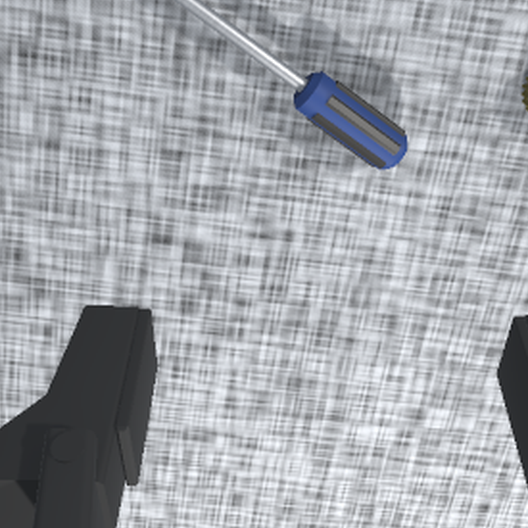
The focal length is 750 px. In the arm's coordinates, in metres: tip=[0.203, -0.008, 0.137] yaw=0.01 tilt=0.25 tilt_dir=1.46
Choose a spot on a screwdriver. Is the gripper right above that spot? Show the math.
Screwdriver: pixel (310, 89)
Going straight down, the gripper lands at: (285, 53)
Offset right in the picture ≈ 0.010 m
Offset up in the picture ≈ -0.011 m
Picture right, in the arm's axes = (cos(yaw), sin(yaw)) = (cos(0.01), sin(0.01)) = (1.000, 0.010)
Picture up, in the arm's axes = (-sin(yaw), cos(yaw)) = (-0.010, 1.000)
Move = offset right × picture right + offset up × picture up = 0.010 × (1.000, 0.010) + (-0.011) × (-0.010, 1.000) = (0.010, -0.011) m
New position = tip + move = (0.203, -0.008) + (0.010, -0.011) = (0.213, -0.019) m
Length of the move = √(0.010² + (-0.011)²) = 0.015 m
Lined up (within 0.02 m)? 0.015 < 0.02, so yes
